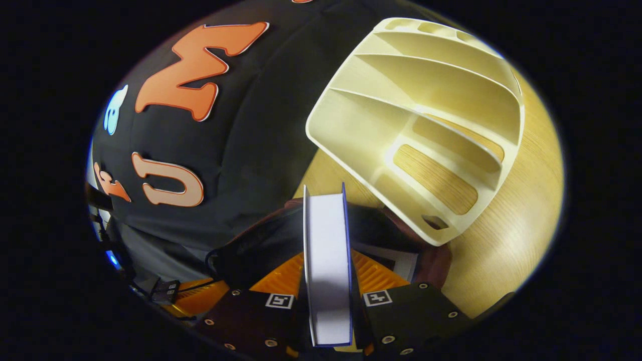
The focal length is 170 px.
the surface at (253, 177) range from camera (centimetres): 48
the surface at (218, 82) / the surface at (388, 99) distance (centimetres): 36
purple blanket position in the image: not in this picture
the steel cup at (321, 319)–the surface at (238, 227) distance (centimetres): not in frame
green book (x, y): not in this picture
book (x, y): (327, 265)
